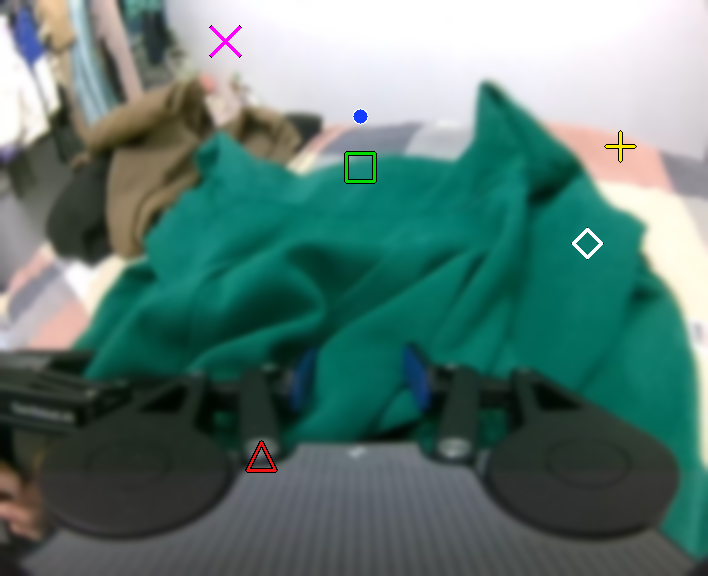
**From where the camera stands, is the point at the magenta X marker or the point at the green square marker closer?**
The point at the green square marker.

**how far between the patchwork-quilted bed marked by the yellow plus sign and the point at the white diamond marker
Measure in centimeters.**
32.3 centimetres.

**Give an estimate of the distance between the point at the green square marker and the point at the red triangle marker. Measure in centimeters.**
29.5 centimetres.

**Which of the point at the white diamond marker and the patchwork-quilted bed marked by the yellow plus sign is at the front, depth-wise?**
The point at the white diamond marker.

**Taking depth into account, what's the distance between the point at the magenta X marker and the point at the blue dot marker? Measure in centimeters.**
100.3 centimetres.

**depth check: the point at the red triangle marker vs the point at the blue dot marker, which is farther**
The point at the blue dot marker.

